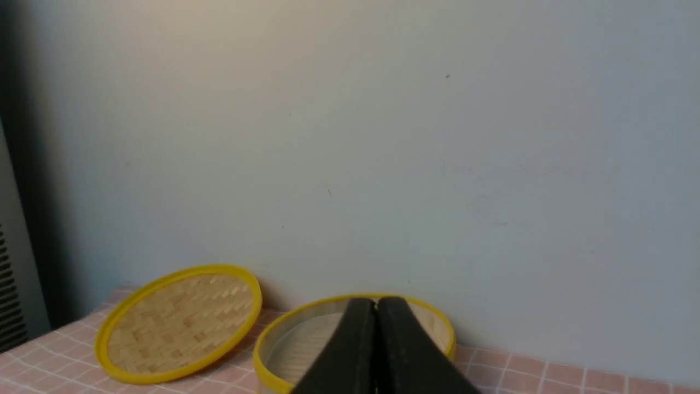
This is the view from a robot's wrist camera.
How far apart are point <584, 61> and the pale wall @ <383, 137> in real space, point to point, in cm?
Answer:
21.3 cm
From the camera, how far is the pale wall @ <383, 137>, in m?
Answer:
0.558 m
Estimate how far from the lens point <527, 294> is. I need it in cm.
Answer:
55.0 cm
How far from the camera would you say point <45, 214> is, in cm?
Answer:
85.9 cm
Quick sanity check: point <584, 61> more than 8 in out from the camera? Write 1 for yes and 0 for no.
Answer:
1
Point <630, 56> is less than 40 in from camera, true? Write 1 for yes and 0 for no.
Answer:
1
